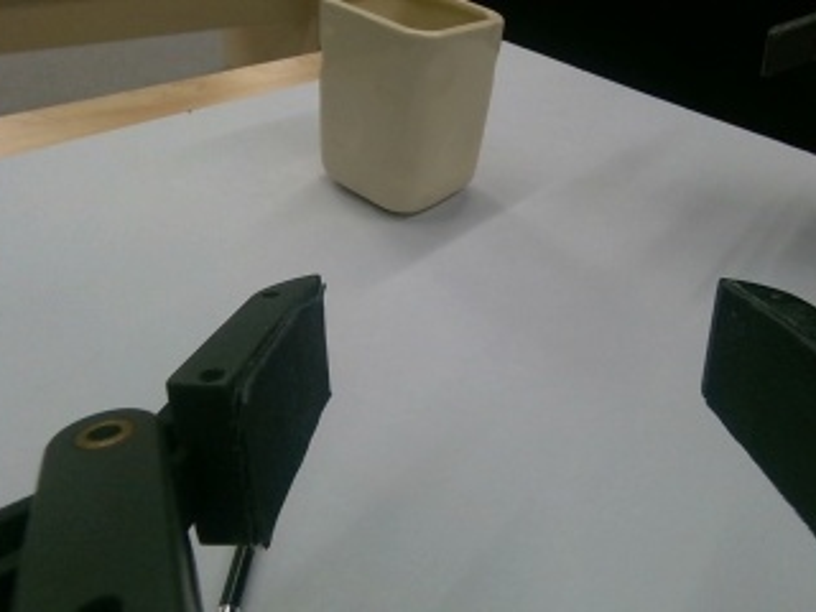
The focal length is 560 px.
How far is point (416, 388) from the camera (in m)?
0.243
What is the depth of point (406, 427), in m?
0.227
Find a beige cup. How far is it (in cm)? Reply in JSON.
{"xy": [411, 49], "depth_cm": 27.1}
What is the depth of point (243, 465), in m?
0.070
